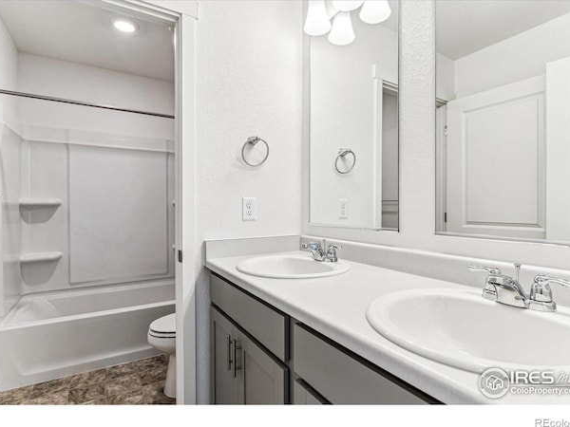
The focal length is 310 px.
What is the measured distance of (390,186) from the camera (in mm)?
1236

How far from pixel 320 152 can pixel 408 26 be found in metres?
0.66

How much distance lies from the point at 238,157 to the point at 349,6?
89 centimetres

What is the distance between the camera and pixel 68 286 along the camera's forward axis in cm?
247

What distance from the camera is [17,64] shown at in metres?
2.30

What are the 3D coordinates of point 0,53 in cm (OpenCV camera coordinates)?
(-176, -99, 194)

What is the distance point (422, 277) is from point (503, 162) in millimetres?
431

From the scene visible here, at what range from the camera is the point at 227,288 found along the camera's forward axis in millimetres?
1211

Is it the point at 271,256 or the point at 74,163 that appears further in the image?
the point at 74,163

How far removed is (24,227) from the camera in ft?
7.58

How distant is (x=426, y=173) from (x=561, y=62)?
1.48 ft

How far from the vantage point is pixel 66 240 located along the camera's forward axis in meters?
2.48

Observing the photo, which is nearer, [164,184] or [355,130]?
[355,130]

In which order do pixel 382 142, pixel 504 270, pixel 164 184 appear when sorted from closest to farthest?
pixel 504 270 → pixel 382 142 → pixel 164 184

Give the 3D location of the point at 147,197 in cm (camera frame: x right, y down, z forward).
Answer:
(-124, -14, 280)

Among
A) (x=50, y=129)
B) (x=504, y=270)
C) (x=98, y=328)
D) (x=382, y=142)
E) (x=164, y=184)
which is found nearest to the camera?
(x=504, y=270)

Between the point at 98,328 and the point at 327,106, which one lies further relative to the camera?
the point at 98,328

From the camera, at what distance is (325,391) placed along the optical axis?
2.25ft

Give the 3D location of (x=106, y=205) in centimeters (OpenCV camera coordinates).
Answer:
(-151, -7, 263)

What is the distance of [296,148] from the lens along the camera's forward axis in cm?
170

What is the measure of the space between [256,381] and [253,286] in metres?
0.32

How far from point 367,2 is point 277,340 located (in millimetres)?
1445

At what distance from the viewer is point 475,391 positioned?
0.40 metres
